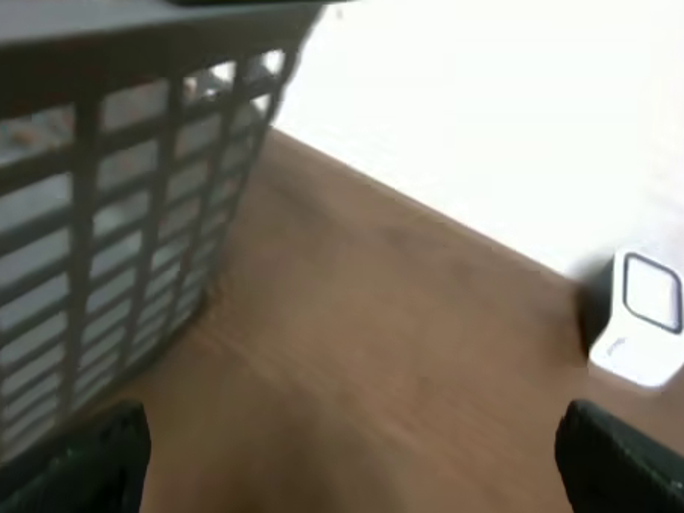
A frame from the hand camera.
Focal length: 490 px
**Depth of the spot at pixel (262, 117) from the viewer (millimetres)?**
241 millimetres.

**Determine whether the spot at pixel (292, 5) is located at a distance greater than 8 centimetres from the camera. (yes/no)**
Yes.

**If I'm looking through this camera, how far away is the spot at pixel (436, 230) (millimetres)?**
596 millimetres.

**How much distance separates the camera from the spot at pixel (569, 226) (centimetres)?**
58.2 centimetres.

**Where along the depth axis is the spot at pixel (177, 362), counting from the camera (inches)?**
13.9 inches.

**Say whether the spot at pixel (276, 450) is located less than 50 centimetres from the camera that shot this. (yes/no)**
Yes.

